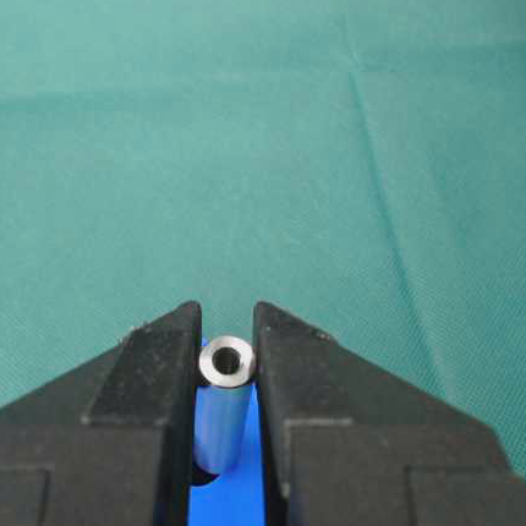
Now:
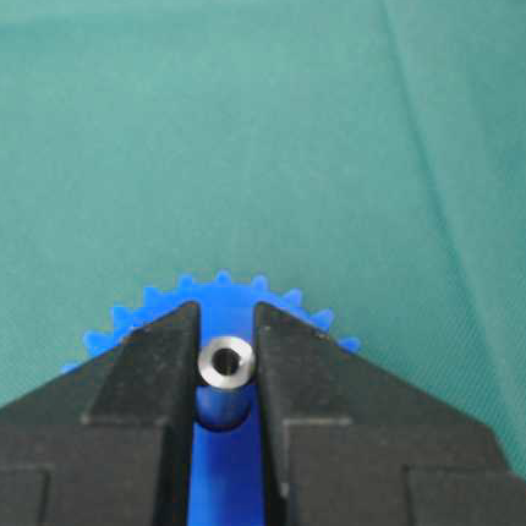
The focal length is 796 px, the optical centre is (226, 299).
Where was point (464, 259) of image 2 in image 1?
[423, 318]
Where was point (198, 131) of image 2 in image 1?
[186, 200]
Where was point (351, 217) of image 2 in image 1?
[322, 279]
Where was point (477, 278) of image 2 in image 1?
[434, 335]
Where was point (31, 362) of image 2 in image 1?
hidden
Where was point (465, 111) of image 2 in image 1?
[426, 182]
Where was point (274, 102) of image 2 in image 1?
[254, 173]
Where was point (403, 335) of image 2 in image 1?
hidden
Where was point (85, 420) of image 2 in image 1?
on the gripper
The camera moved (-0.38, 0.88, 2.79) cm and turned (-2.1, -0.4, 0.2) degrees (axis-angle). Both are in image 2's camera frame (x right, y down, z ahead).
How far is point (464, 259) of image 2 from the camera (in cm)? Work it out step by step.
Match in image 1: (423, 318)
Lens distortion: small
Corrected for the turn = (423, 318) rotated by (2.1, 0.4, -0.2) degrees = (429, 288)
Shift in x = 429 − 464 = -35 px
Pixels from centre = 429 − 226 = 203 px
Depth = (focal length × move right − pixels from centre × move ahead) / shift = (796 × (-0.38) − 203 × 2.79) / (-35) = (-302.48 − 566.37) / (-35) = -868.85 / (-35) = 24.8 cm
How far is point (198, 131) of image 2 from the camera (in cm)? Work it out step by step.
Match in image 1: (186, 200)
Lens distortion: small
Corrected for the turn = (186, 200) rotated by (2.1, 0.4, -0.2) degrees = (191, 170)
Shift in y = 170 − 131 = 39 px
Pixels from centre = 170 − 299 = -129 px
Depth = (focal length × move down − pixels from centre × move ahead) / shift = (796 × 0.88 − (-129) × 2.79) / 39 = (700.48 − (-359.91)) / 39 = 1060.39 / 39 = 27.2 cm
